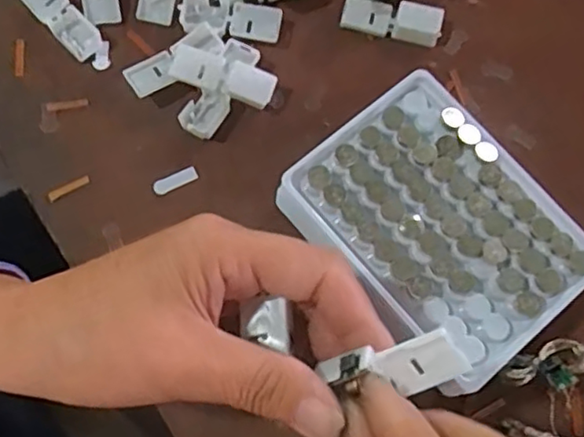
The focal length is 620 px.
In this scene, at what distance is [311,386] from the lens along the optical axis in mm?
215

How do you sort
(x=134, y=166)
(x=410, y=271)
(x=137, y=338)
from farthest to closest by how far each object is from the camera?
(x=134, y=166)
(x=410, y=271)
(x=137, y=338)

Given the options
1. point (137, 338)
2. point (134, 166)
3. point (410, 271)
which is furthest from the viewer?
point (134, 166)

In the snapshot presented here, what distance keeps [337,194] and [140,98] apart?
123 mm

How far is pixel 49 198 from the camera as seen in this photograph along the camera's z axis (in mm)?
326

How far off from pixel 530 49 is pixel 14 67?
0.293 m

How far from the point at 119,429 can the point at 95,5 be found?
10.79 inches

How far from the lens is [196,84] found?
33.3 centimetres

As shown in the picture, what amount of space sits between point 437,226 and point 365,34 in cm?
12.8

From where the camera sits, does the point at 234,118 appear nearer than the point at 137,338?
No

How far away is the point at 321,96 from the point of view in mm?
346

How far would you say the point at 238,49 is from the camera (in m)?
0.343

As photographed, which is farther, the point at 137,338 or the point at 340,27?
the point at 340,27

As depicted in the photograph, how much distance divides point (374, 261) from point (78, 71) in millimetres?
197

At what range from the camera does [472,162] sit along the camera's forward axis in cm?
30.4

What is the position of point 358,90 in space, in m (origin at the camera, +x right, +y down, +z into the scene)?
(0.037, -0.071, 0.347)

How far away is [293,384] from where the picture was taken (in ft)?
0.705

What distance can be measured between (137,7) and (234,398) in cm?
23.8

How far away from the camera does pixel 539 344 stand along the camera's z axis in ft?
1.016

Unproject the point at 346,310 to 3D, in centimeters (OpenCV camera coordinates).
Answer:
(2.0, 3.3, 22.5)

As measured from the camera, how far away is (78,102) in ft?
1.116

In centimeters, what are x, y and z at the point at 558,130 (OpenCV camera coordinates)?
(14.8, -4.9, 34.8)

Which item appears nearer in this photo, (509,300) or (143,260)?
(143,260)
